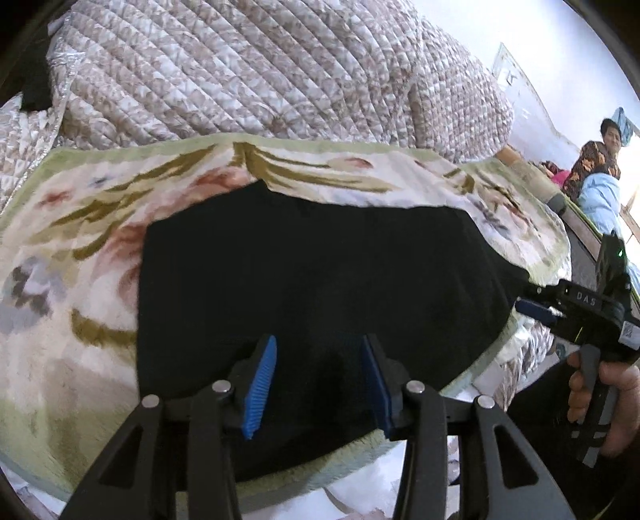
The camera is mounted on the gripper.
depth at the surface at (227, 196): 8.2 inches
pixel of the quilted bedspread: (260, 72)
